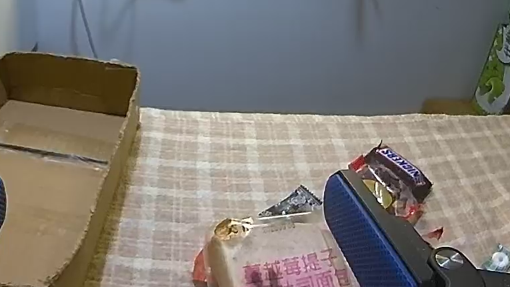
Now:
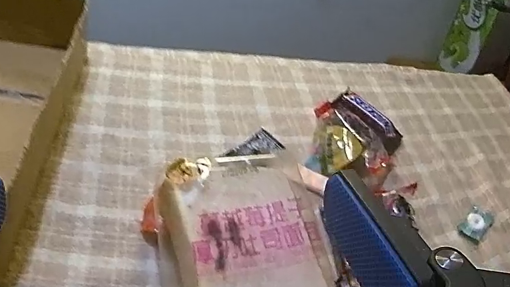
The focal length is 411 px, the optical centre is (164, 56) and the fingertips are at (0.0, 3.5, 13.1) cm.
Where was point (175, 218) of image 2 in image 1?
[222, 269]
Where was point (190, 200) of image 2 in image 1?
[235, 253]
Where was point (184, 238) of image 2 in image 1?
[229, 286]
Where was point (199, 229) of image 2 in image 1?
[243, 278]
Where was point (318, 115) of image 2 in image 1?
[352, 170]
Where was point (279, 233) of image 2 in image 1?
[313, 280]
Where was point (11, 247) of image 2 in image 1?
out of view
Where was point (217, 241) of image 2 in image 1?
out of view
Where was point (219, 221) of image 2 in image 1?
[261, 272]
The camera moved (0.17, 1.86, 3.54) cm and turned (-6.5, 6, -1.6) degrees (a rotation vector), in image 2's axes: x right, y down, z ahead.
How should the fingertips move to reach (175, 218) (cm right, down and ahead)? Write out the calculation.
Same point in image 1: (222, 269)
Lens distortion: too large to triangulate
Depth ≈ 21.5 cm
Right of the camera ≈ 0.6 cm
Down from the camera ≈ 8.9 cm
Offset = (right, down, depth) - fingertips = (0.6, 8.9, 21.5) - (0.0, 3.5, 13.1) = (0.6, 5.4, 8.4) cm
Between the fingers? no
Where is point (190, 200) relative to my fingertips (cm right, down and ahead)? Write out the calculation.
Same point in image 1: (235, 253)
Lens distortion: too large to triangulate
Depth ≈ 21.8 cm
Right of the camera ≈ 1.4 cm
Down from the camera ≈ 8.0 cm
Offset = (right, down, depth) - fingertips = (1.4, 8.0, 21.8) - (0.0, 3.5, 13.1) = (1.4, 4.5, 8.7) cm
Between the fingers? no
